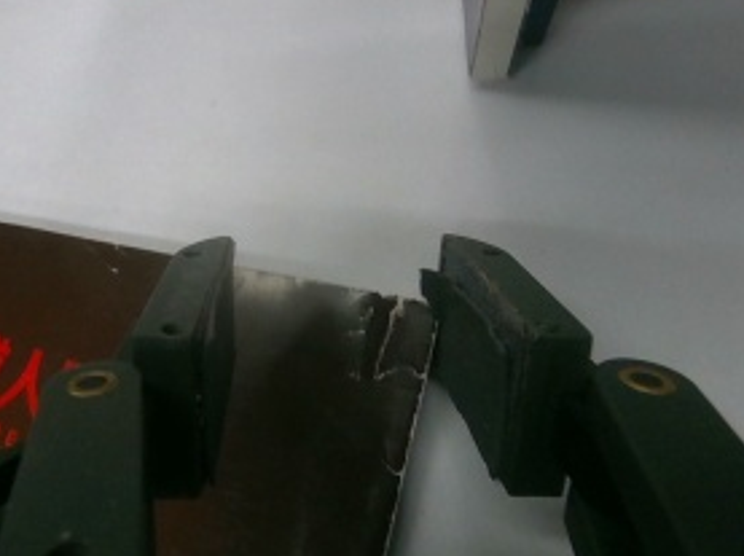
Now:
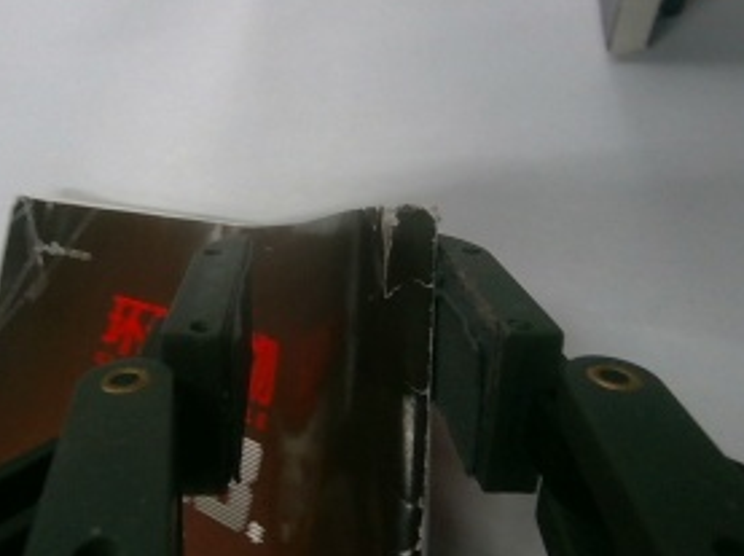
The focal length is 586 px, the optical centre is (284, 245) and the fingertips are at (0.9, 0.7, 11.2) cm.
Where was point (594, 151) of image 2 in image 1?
[452, 185]
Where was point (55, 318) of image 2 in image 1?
out of view
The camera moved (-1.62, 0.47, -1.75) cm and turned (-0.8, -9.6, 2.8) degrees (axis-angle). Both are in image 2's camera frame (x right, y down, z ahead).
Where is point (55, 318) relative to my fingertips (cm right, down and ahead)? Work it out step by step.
In image 1: out of view, so can't triangulate
Depth by eye: about 22.0 cm
Right of the camera = (x - centre x) * depth / focal length = (55 - 284) * 22.0 / 586 = -8.6 cm
Down from the camera = (y - centre y) * depth / focal length = (318 - 245) * 22.0 / 586 = 2.7 cm
From the fingertips = (right, down, depth) - fingertips = (-8.6, 2.7, 22.0) - (0.9, 0.7, 11.2) = (-9.5, 2.0, 10.8) cm
Would the fingertips close on that exact spot? no
